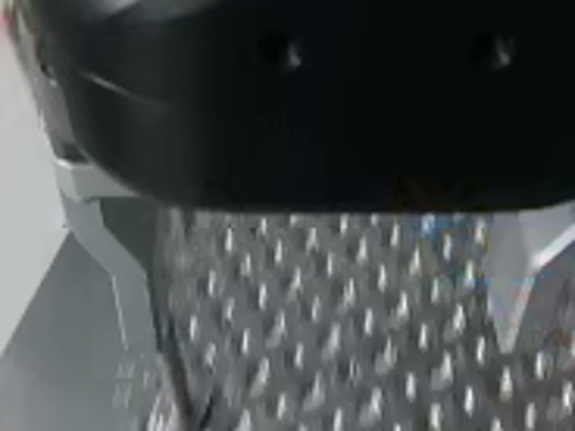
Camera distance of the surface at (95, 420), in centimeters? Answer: 31.9
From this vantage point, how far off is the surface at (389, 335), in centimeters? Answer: 33.5
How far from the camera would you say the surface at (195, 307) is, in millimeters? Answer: 346
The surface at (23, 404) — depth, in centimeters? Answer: 32.4
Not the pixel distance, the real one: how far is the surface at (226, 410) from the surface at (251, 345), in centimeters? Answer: 2.7
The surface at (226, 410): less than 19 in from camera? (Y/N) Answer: Y
